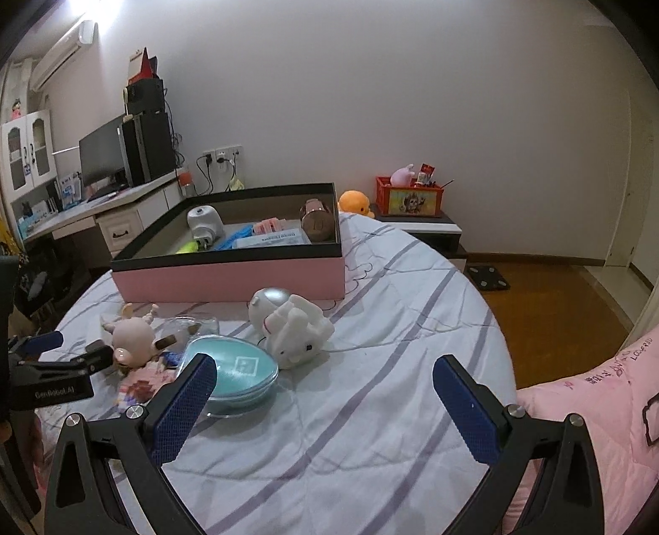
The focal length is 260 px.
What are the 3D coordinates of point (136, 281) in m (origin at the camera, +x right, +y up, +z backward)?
(-0.225, -0.013, -0.241)

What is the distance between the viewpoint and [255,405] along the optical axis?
0.155 m

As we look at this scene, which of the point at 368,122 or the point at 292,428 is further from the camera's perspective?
the point at 368,122

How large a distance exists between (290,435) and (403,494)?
0.080 metres

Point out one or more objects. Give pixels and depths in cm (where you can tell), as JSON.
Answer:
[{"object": "red crate", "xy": [409, 199], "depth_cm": 123.9}, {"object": "teal oval case", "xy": [231, 369], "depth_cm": 15.2}, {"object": "pink quilt", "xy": [601, 394]}, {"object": "orange plush", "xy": [355, 203], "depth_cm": 117.3}, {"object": "white robot rabbit toy", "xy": [292, 327], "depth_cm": 17.0}]

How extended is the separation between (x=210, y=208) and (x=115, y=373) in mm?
263

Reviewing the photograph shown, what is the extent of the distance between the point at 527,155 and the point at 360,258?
5.813 ft

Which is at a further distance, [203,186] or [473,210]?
[473,210]

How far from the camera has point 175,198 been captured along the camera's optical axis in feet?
3.965

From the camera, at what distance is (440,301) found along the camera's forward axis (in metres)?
0.240

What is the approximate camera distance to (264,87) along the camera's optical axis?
110.5 cm

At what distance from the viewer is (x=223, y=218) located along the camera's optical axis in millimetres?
435

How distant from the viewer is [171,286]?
24.6cm

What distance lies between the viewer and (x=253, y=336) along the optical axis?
21.4 centimetres

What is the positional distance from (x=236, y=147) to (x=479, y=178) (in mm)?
1453

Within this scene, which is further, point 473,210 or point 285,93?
point 473,210

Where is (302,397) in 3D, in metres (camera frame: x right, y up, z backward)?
(-0.018, -0.089, -0.162)

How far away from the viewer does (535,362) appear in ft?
2.957
